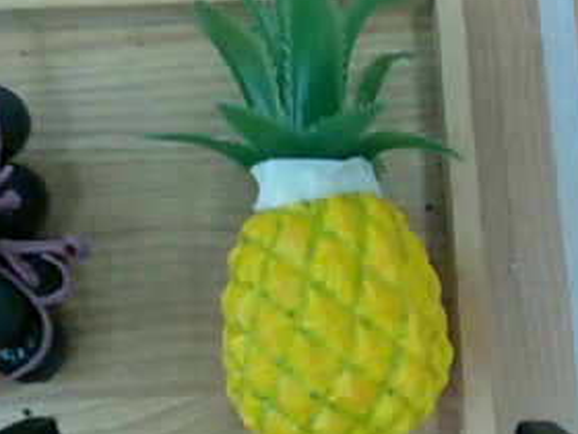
The distance from the camera to the pineapple at 335,319 is 18.2 centimeters.
Looking at point 341,143 and point 79,48, the one further back is point 79,48.
In this image, the depth of point 405,9 is roughly 24.7 centimeters.
The range from the camera to point 207,317 is 24.3 centimeters.
